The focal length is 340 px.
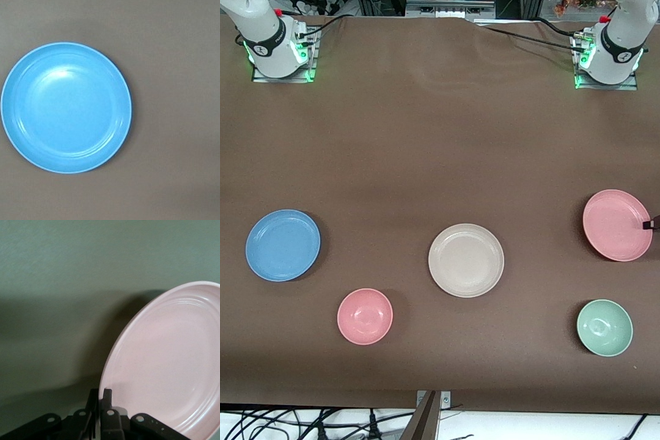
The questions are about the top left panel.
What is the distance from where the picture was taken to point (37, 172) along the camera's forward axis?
544mm

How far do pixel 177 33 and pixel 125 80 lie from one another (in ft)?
0.34

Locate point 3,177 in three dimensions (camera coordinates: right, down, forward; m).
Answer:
(-0.175, 0.112, 0.547)

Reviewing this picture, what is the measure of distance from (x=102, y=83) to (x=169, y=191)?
202 mm

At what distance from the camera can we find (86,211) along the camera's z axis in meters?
0.55

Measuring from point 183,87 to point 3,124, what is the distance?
0.29 meters

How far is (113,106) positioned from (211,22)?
190 millimetres

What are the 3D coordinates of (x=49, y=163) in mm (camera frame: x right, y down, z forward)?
(-96, 85, 526)

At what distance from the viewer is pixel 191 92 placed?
0.52m

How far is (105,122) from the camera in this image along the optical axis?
0.53 metres

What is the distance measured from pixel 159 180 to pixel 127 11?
0.27 meters

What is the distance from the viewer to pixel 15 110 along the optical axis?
1.723 feet

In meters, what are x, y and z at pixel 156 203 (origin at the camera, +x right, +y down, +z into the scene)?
(0.076, 0.154, 0.540)

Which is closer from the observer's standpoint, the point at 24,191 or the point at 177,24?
the point at 177,24

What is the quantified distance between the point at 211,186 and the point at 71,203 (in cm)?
23.1

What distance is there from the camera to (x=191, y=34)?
51.3cm

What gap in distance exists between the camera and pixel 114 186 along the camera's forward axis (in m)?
0.54

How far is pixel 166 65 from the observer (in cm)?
51.9

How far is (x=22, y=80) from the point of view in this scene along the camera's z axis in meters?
0.52
